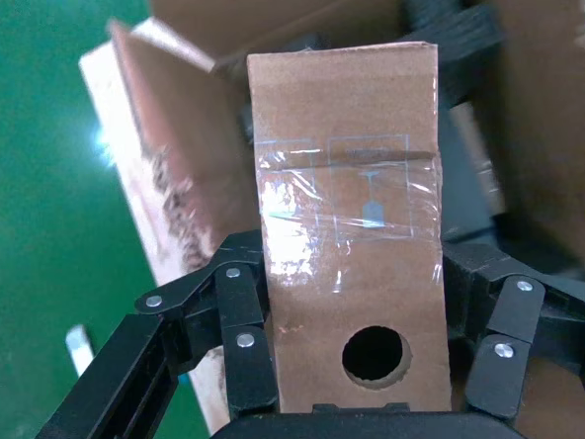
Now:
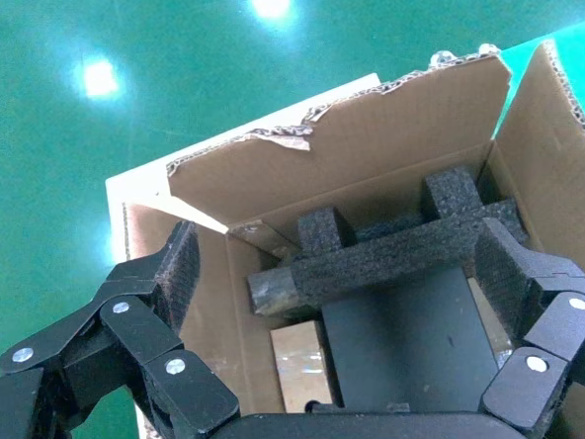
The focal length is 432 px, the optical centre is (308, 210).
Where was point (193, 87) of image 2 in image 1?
out of view
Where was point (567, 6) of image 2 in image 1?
out of view
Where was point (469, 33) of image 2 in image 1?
out of view
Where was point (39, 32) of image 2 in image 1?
out of view
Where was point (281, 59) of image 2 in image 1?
out of view
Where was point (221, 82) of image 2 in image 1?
out of view
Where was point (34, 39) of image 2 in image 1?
out of view
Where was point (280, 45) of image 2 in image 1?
out of view
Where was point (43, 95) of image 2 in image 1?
out of view
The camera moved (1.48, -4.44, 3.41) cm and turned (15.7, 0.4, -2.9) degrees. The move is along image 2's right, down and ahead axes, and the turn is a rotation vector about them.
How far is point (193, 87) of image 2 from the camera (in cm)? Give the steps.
Same point in image 1: out of view, so can't triangulate
Estimated depth ≈ 50.9 cm
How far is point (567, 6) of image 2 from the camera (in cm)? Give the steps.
Same point in image 1: out of view, so can't triangulate
Estimated depth ≈ 43.6 cm
